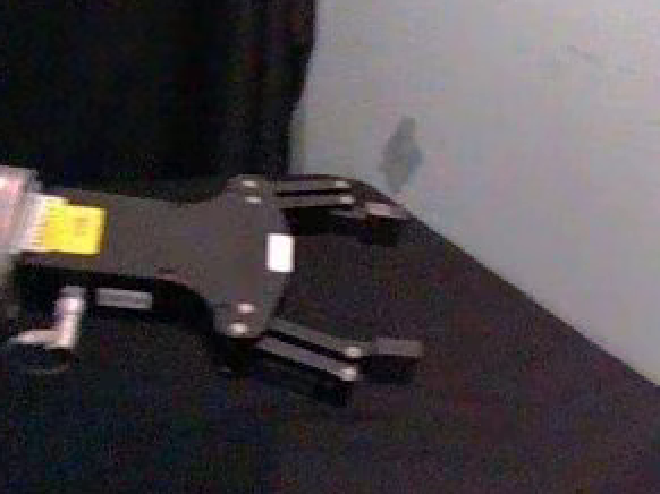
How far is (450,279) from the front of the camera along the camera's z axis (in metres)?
0.674

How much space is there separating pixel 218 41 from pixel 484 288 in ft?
1.473

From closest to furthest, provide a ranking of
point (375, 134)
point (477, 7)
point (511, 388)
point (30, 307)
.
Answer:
point (30, 307), point (511, 388), point (477, 7), point (375, 134)

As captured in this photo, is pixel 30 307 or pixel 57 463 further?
pixel 57 463

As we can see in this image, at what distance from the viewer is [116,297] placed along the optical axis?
1.109 ft

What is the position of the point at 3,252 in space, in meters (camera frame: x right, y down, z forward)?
(-0.112, 0.002, 0.326)

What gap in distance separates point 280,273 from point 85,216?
76 mm

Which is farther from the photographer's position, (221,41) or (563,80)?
(221,41)

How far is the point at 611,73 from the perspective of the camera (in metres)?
0.568

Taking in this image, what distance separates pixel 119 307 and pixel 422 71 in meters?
0.494

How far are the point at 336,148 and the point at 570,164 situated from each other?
36.4 centimetres

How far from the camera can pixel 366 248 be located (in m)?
0.723

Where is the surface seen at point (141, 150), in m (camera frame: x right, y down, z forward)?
(-0.201, -0.104, 1.001)

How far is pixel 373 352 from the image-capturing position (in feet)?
1.076

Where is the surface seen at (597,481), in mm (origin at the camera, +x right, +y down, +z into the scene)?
(138, 121, 445)

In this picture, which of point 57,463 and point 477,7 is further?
point 477,7

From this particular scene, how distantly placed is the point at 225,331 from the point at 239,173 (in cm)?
69.0

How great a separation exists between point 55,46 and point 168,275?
66.8 centimetres

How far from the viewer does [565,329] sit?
605mm

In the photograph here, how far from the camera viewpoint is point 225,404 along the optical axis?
1.613 ft

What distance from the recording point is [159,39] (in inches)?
38.06

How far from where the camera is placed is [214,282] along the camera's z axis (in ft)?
1.096

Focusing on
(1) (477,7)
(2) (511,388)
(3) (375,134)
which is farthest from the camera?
(3) (375,134)
